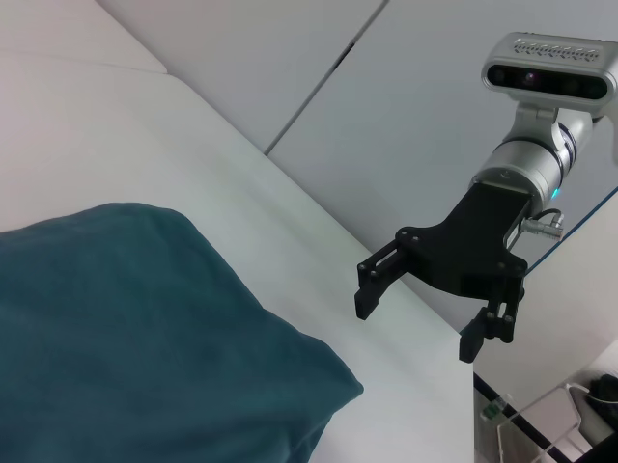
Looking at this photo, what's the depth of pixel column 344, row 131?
about 81.5 centimeters

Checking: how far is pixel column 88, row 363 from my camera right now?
about 31.2 centimeters

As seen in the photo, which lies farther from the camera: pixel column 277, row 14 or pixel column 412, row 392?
pixel column 277, row 14

